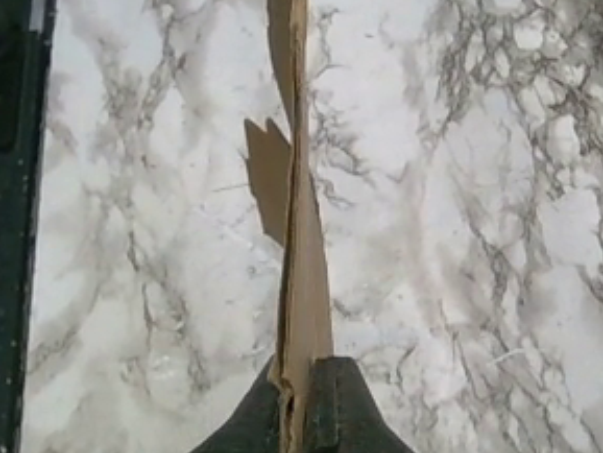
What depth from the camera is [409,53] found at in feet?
1.995

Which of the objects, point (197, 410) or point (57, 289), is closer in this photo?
point (197, 410)

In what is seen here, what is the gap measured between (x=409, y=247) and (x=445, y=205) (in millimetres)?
39

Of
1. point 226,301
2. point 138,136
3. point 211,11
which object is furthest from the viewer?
point 211,11

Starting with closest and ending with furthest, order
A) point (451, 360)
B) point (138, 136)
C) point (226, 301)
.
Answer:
point (451, 360) → point (226, 301) → point (138, 136)

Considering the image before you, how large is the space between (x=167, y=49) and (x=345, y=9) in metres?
0.138

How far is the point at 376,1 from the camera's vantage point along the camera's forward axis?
24.99 inches

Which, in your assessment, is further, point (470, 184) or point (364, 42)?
point (364, 42)

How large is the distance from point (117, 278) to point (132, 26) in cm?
21.4

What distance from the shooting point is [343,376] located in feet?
0.420

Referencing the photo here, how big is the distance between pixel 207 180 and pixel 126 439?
0.183 meters

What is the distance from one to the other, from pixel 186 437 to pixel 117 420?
4.5cm

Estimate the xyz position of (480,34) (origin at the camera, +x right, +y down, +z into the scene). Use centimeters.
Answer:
(13.3, -14.2, 60.9)

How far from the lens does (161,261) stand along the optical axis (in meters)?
0.551

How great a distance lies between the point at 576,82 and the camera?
581mm

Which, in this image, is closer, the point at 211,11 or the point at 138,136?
the point at 138,136

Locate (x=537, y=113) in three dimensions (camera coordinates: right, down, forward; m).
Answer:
(0.166, -0.079, 0.572)

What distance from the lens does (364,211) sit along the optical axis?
0.551 meters

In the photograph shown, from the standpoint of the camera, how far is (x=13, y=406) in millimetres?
518

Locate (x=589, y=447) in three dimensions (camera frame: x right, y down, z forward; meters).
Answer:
(0.168, 0.129, 0.463)

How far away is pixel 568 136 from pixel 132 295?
0.314 metres

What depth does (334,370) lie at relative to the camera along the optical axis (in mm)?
132

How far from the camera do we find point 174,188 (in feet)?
1.890
